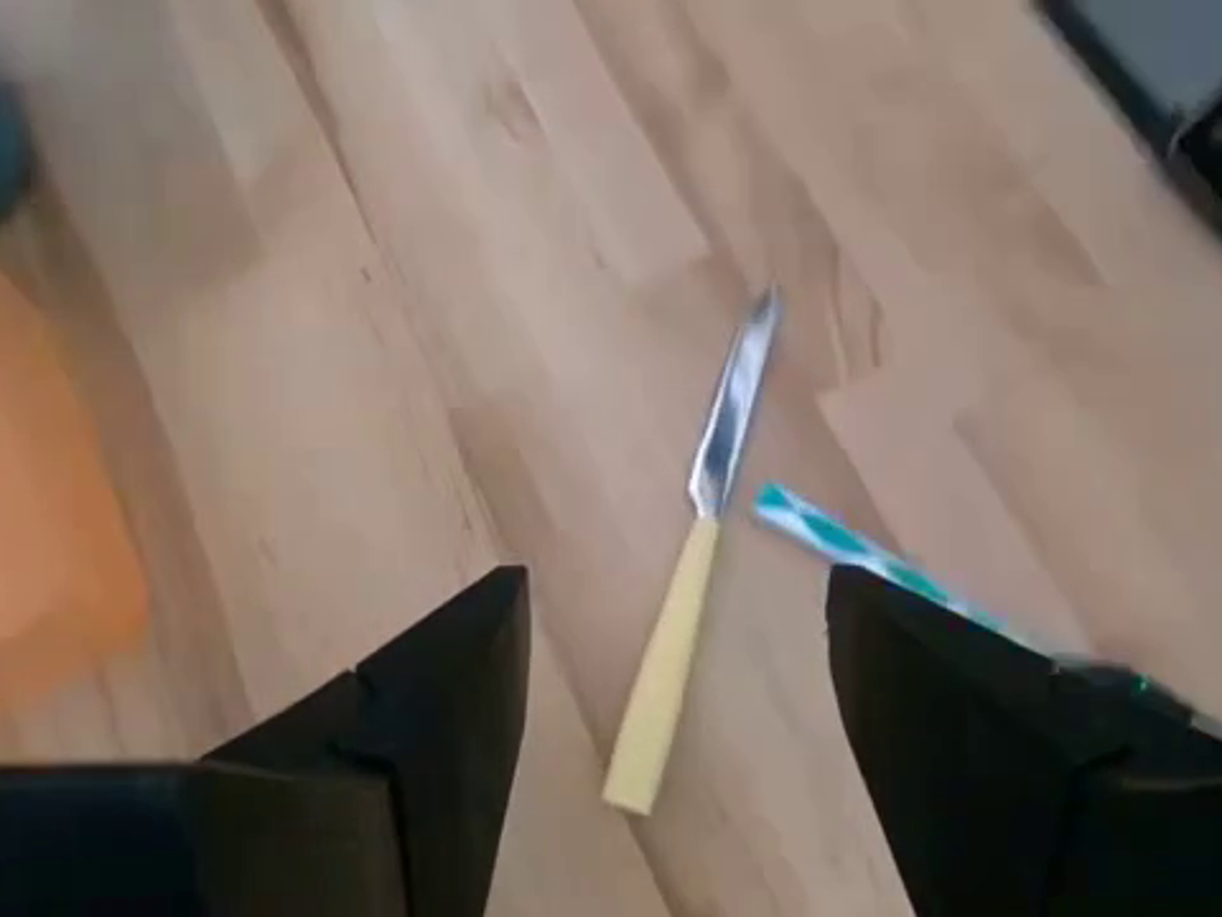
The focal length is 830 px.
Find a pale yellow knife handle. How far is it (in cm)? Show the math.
Position in the image: (665, 663)
Edges: (623, 809), (712, 519)
Size in the image = √((712 − 623)² + (809 − 519)²) = 303 px
Physical size ≈ 11.1 cm
Depth = focal length × physical size / size in the image = 830 × 11.1 / 303 = 30.4 cm
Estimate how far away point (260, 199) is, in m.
0.38
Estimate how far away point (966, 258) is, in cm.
35.7
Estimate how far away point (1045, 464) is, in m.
0.33
